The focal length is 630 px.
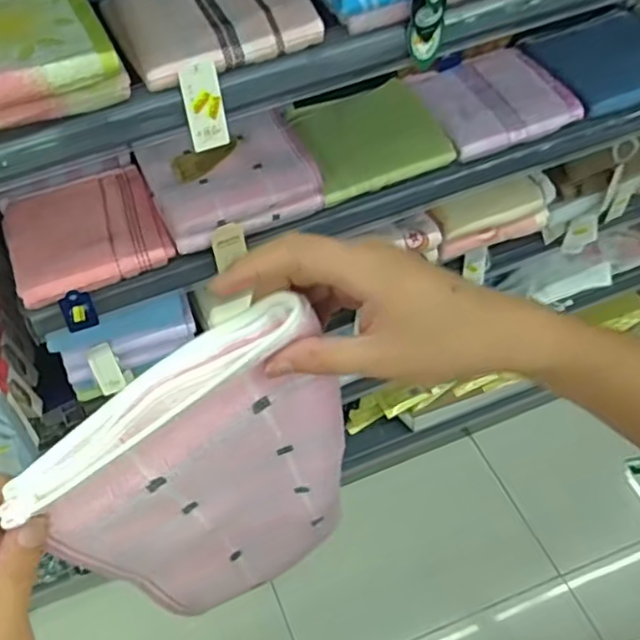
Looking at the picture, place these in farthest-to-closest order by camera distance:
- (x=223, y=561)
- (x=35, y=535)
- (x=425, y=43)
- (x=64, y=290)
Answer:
(x=64, y=290), (x=425, y=43), (x=223, y=561), (x=35, y=535)

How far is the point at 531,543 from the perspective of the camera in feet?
5.443

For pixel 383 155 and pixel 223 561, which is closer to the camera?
pixel 223 561

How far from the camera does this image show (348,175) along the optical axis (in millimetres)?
880

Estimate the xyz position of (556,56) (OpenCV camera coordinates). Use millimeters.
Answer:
(335, -383, 981)

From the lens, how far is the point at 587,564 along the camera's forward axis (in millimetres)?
1594

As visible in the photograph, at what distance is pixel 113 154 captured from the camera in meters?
0.823

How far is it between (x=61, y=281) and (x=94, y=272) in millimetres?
42

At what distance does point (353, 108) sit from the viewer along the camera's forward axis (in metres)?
0.891

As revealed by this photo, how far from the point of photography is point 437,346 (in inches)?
12.11

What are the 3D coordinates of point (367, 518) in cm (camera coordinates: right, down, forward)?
(12.1, 55.8, 183.8)

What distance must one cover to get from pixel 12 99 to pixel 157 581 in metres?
0.401

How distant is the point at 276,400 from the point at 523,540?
4.957ft

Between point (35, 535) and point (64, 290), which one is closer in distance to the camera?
point (35, 535)

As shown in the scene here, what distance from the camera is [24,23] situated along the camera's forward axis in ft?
1.764

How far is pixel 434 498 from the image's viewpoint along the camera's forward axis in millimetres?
1791

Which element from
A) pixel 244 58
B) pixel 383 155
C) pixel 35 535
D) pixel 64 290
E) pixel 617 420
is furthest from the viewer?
pixel 383 155

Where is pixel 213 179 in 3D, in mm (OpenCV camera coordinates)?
(-132, -171, 755)

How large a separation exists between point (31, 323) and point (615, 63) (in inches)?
35.08

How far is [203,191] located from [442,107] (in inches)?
15.11

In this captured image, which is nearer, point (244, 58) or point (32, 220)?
point (244, 58)

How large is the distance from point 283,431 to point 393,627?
159.6 cm

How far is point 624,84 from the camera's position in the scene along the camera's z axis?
97.2cm
